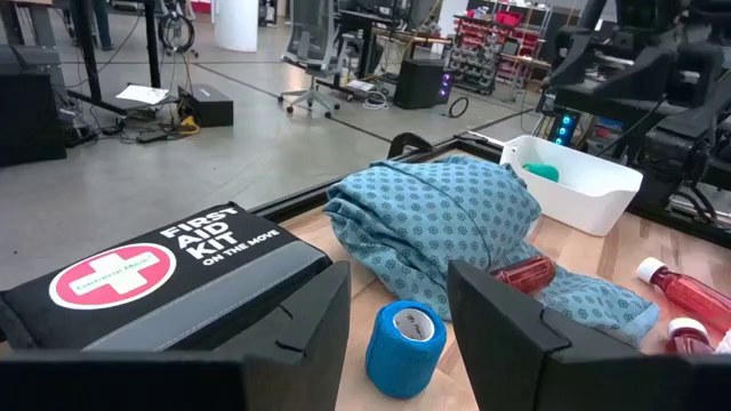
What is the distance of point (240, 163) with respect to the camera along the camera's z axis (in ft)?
8.28

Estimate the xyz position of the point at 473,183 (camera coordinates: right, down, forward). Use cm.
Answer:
(11.0, -2.7, 39.0)

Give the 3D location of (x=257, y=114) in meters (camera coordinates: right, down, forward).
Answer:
(-1.052, -0.893, 3.496)

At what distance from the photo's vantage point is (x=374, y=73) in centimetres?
481.7

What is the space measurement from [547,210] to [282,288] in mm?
456

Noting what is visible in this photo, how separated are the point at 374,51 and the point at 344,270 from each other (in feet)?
16.05

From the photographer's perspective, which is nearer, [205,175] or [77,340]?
[77,340]

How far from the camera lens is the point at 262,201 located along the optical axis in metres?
2.13

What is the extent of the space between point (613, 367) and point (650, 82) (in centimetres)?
47.6

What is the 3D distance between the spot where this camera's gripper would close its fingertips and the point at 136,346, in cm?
16.0

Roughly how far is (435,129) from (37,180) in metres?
3.33

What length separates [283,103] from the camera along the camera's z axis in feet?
12.89

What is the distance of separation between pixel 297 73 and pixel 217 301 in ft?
17.39

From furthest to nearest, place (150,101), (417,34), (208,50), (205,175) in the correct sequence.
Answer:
(208,50) > (417,34) > (150,101) > (205,175)

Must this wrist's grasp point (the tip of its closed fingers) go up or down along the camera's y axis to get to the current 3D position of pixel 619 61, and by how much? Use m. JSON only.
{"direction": "up", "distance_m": 0.195}

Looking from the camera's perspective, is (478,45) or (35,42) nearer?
(35,42)

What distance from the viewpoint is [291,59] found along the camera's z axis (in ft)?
11.93

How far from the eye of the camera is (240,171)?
242.1 cm

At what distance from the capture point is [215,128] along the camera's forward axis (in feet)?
9.82

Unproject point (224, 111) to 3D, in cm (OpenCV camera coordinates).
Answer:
(-117.9, -79.9, 301.3)

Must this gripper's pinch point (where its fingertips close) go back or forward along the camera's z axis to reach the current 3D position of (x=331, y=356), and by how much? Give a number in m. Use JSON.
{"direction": "back", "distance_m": 0.032}

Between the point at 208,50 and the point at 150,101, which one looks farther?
the point at 208,50

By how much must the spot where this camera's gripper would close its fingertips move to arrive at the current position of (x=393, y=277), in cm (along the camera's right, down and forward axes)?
(1.3, 4.4, 22.9)

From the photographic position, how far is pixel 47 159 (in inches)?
83.01

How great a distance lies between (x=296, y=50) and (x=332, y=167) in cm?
155.7

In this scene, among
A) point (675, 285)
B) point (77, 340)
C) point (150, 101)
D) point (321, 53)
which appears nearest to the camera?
point (77, 340)

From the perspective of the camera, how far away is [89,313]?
0.655ft
